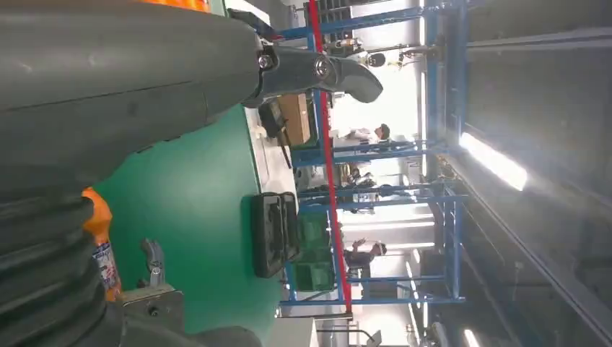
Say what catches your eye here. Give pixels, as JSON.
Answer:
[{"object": "bottle", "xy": [102, 242]}]

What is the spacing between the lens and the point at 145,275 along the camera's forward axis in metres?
0.453
